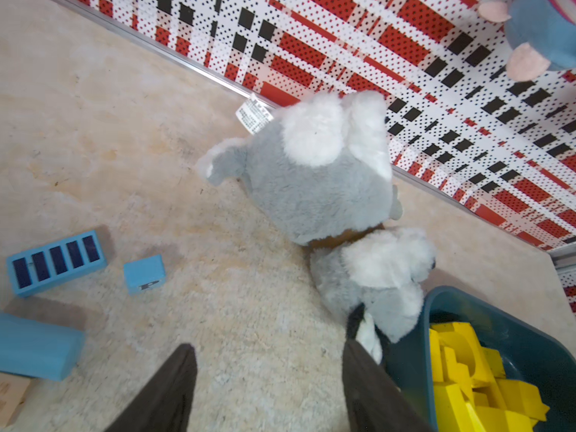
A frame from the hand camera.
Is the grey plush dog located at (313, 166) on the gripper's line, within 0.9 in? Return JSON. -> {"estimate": false}
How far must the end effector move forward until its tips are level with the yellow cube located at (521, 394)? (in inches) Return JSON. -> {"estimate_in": 3.5}
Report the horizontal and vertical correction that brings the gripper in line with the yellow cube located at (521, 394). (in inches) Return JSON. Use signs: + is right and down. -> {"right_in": 10.1, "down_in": 7.3}
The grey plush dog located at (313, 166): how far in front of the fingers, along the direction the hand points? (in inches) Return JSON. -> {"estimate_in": 6.2}
